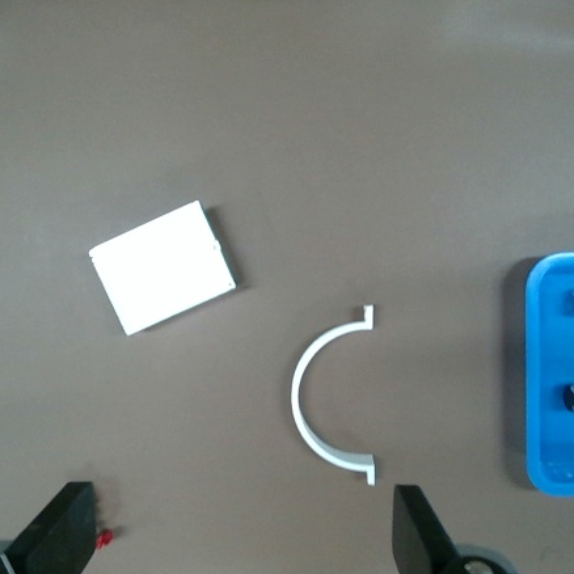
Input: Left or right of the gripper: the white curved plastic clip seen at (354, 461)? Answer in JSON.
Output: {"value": "right"}
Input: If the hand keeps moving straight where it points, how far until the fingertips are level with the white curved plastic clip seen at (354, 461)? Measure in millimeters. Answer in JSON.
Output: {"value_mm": 391}
